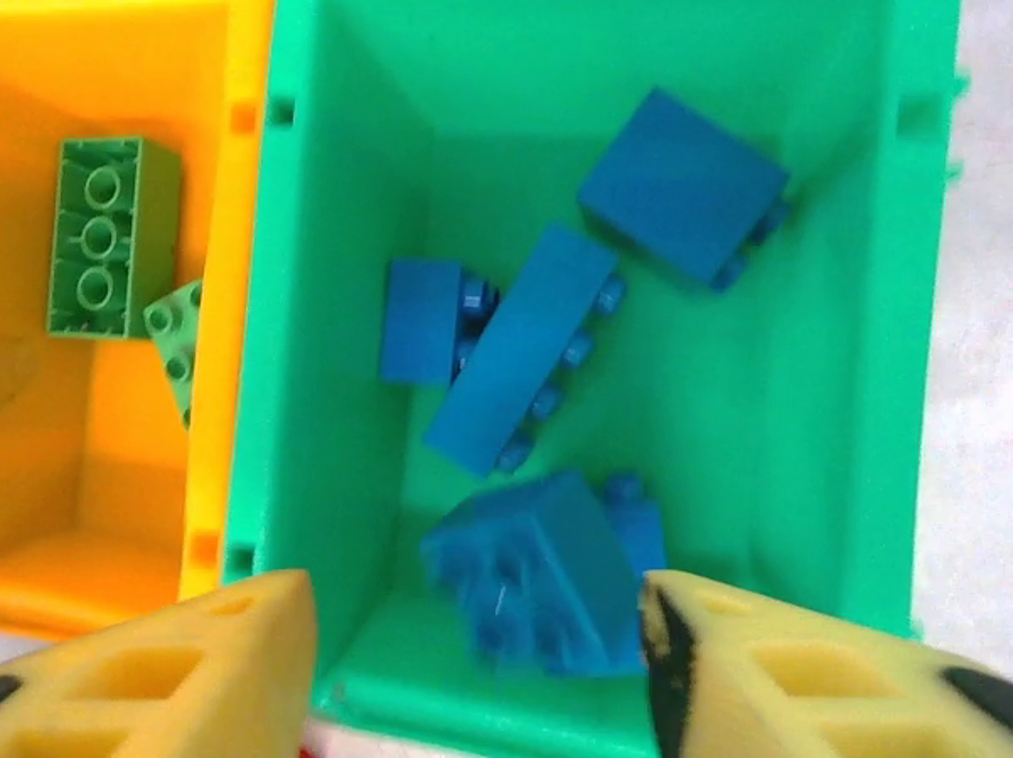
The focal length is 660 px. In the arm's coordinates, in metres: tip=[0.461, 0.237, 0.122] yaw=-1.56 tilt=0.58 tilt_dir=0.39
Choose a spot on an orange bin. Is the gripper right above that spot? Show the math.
Orange bin: pixel (36, 51)
Spot straight below the gripper: (529, 539)
Error right in the image ≈ -0.128 m
Error up in the image ≈ 0.123 m
Image right, in the arm's axes = (cos(yaw), sin(yaw)) = (cos(-1.56), sin(-1.56)) = (0.011, -1.000)
Image up, in the arm's axes = (-sin(yaw), cos(yaw)) = (1.000, 0.011)
Move = error right × image right + error up × image up = -0.128 × (0.011, -1.000) + 0.123 × (1.000, 0.011) = (0.122, 0.129) m
Goal = tip + move = (0.461, 0.237) + (0.122, 0.129) = (0.583, 0.366) m
Distance to move = √(0.122² + 0.129²) = 0.178 m
Lined up (within 0.02 m)? 0.178 ≥ 0.02, so no
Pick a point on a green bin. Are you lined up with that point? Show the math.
Green bin: pixel (440, 51)
Spot straight below the gripper: (529, 539)
Error right in the image ≈ -0.018 m
Error up in the image ≈ 0.110 m
Image right, in the arm's axes = (cos(yaw), sin(yaw)) = (cos(-1.56), sin(-1.56)) = (0.011, -1.000)
Image up, in the arm's axes = (-sin(yaw), cos(yaw)) = (1.000, 0.011)
Move = error right × image right + error up × image up = -0.018 × (0.011, -1.000) + 0.110 × (1.000, 0.011) = (0.110, 0.019) m
Goal = tip + move = (0.461, 0.237) + (0.110, 0.019) = (0.571, 0.256) m
Distance to move = √(0.110² + 0.019²) = 0.112 m
Lined up (within 0.02 m)? 0.112 ≥ 0.02, so no
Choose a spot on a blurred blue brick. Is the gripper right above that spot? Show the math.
Blurred blue brick: pixel (550, 576)
Spot straight below the gripper: (529, 539)
Error right in the image ≈ 0.004 m
Error up in the image ≈ -0.008 m
Image right, in the arm's axes = (cos(yaw), sin(yaw)) = (cos(-1.56), sin(-1.56)) = (0.011, -1.000)
Image up, in the arm's axes = (-sin(yaw), cos(yaw)) = (1.000, 0.011)
Move = error right × image right + error up × image up = 0.004 × (0.011, -1.000) + (-0.008) × (1.000, 0.011) = (-0.008, -0.004) m
Goal = tip + move = (0.461, 0.237) + (-0.008, -0.004) = (0.453, 0.233) m
Distance to move = √((-0.008)² + (-0.004)²) = 0.009 m
Lined up (within 0.02 m)? 0.009 < 0.02, so yes
